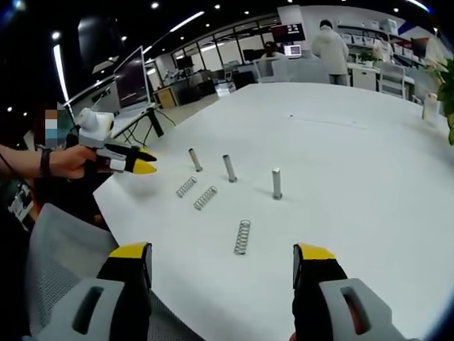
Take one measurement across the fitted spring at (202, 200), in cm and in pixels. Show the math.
Actual size ≈ 5.6 cm
Opposite edges: (195, 208), (216, 187)
Apparent size = √((216 − 195)² + (208 − 187)²) = 30 px
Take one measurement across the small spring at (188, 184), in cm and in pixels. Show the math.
Actual size ≈ 5.6 cm
Opposite edges: (177, 195), (195, 178)
Apparent size = √((195 − 177)² + (195 − 178)²) = 25 px
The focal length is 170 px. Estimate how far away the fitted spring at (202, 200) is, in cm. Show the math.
Depth = focal length × actual size ÷ apparent size = 170 × 5.6 ÷ 30 = 31.7 cm
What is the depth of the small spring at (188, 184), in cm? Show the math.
Depth = focal length × actual size ÷ apparent size = 170 × 5.6 ÷ 25 = 38.1 cm
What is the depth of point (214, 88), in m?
4.876
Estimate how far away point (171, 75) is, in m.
4.638
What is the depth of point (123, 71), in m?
0.566
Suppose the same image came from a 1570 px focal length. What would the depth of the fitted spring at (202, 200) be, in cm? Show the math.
Depth = focal length × actual size ÷ apparent size = 1570 × 5.6 ÷ 30 = 293.1 cm
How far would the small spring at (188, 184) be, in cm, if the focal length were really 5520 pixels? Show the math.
Depth = focal length × actual size ÷ apparent size = 5520 × 5.6 ÷ 25 = 1236.5 cm
